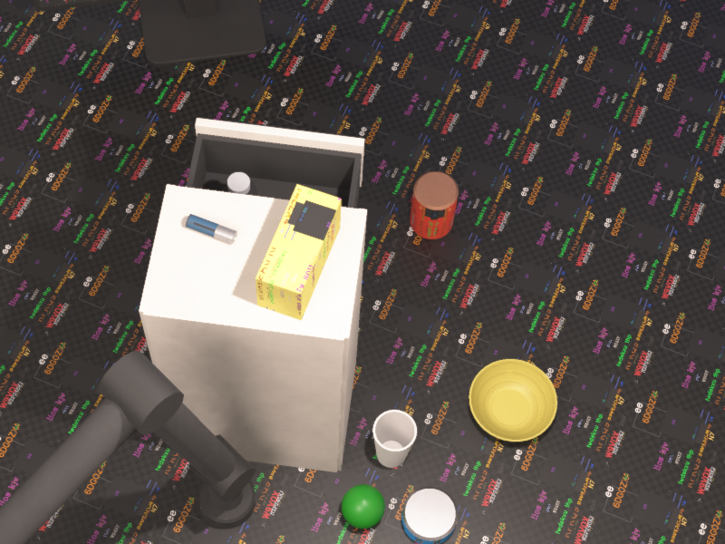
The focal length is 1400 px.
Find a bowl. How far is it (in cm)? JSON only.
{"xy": [513, 400], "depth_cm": 224.7}
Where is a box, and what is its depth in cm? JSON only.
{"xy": [298, 252], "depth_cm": 169.8}
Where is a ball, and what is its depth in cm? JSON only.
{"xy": [362, 506], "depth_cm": 209.6}
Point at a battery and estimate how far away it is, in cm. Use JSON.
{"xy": [211, 228], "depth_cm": 177.7}
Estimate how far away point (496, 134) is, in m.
2.479
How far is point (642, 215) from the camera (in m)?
2.414
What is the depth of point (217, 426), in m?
2.069
